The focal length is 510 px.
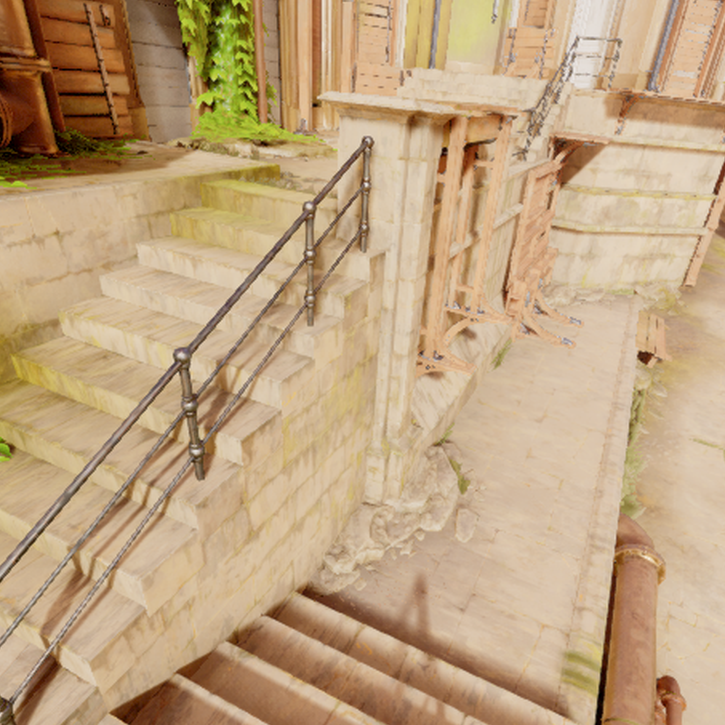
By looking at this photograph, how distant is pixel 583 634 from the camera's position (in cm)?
491

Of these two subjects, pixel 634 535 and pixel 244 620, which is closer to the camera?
pixel 244 620

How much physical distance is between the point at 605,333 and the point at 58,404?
11373 mm

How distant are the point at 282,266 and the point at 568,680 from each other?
481 cm

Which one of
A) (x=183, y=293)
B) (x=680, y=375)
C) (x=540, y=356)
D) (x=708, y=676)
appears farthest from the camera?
(x=680, y=375)

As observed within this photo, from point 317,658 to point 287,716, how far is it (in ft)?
2.16

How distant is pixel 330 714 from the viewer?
3.68 m

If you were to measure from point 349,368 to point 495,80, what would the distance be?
37.5ft

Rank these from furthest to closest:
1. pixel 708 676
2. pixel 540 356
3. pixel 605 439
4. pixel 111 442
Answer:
pixel 540 356
pixel 605 439
pixel 708 676
pixel 111 442

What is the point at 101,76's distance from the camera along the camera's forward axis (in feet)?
25.0

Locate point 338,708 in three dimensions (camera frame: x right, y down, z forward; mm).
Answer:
(-169, 2588, 3716)

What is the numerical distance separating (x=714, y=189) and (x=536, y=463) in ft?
40.8

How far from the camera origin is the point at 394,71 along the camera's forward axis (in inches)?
564

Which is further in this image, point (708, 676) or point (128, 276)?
point (708, 676)

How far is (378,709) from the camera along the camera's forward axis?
3.93m

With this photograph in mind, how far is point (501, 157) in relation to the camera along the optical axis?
649 cm

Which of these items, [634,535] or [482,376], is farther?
[482,376]

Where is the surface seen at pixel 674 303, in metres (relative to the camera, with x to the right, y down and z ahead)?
(9.18, -1.73, 14.27)

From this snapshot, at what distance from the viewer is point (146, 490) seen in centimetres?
363

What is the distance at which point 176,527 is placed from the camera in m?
3.55

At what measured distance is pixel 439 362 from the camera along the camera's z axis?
6.00m

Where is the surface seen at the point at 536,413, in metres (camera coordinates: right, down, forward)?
(3.09, 0.91, 8.69)

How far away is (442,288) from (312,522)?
285 cm
